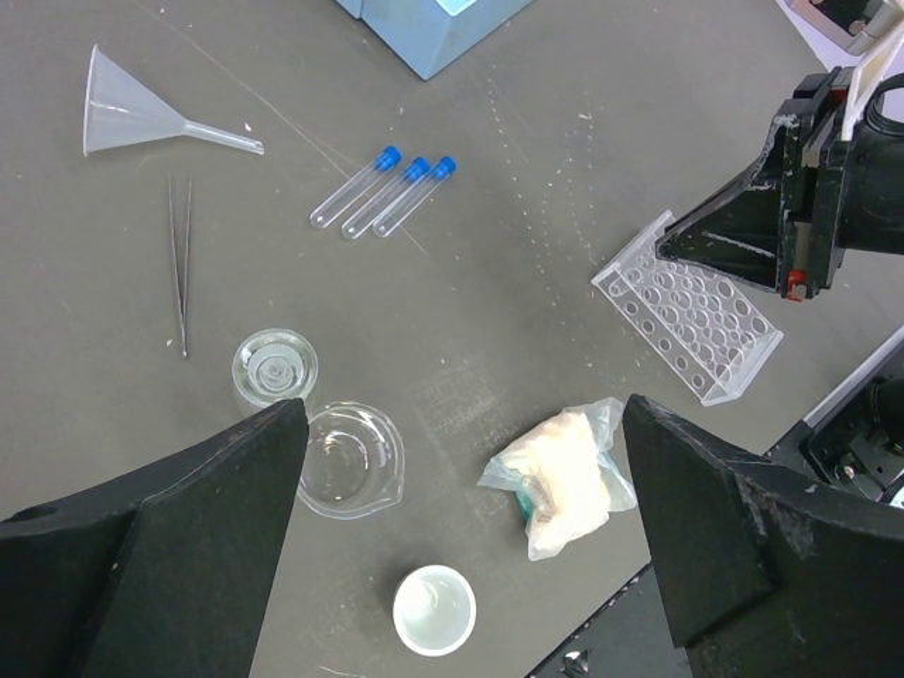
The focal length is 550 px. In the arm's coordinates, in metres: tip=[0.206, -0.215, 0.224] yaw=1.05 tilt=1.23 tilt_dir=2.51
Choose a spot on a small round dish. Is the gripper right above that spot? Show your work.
Small round dish: at (353, 472)
Going straight down, the gripper lands at: (367, 480)
Error right in the picture: about -0.009 m
Error up in the picture: about 0.005 m
Picture right, in the arm's axes = (cos(yaw), sin(yaw)) = (cos(1.05), sin(1.05)) = (0.498, 0.867)
Picture up, in the arm's axes = (-sin(yaw), cos(yaw)) = (-0.867, 0.498)
Move = error right * picture right + error up * picture up = -0.009 * (0.498, 0.867) + 0.005 * (-0.867, 0.498) = (-0.009, -0.005) m
Target = tip + move = (0.206, -0.215) + (-0.009, -0.005) = (0.197, -0.220) m
Distance to move = sqrt((-0.009)^2 + (-0.005)^2) = 0.010 m
Lined up (within 0.02 m)? 0.010 < 0.02, so yes
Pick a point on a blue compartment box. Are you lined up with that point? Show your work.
Blue compartment box: at (428, 31)
Going straight down, the gripper lands at: (367, 480)
Error right in the picture: about 0.019 m
Error up in the picture: about 0.307 m
Picture right, in the arm's axes = (cos(yaw), sin(yaw)) = (cos(1.05), sin(1.05)) = (0.498, 0.867)
Picture up, in the arm's axes = (-sin(yaw), cos(yaw)) = (-0.867, 0.498)
Move = error right * picture right + error up * picture up = 0.019 * (0.498, 0.867) + 0.307 * (-0.867, 0.498) = (-0.257, 0.169) m
Target = tip + move = (0.206, -0.215) + (-0.257, 0.169) = (-0.051, -0.046) m
Distance to move = sqrt((-0.257)^2 + 0.169^2) = 0.308 m
Lined up (within 0.02 m)? 0.308 >= 0.02, so no
